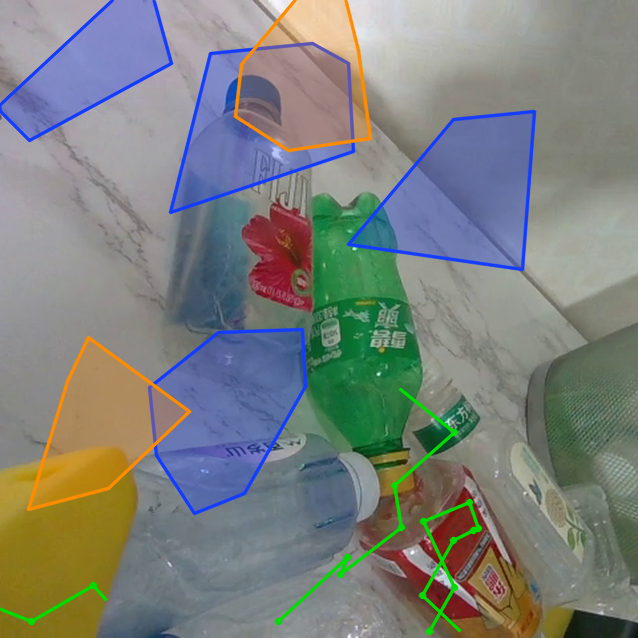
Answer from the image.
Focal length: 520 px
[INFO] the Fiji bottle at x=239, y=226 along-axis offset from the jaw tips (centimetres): 14.3
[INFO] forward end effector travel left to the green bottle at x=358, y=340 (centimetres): 14.7
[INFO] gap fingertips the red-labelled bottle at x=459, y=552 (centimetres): 16.9
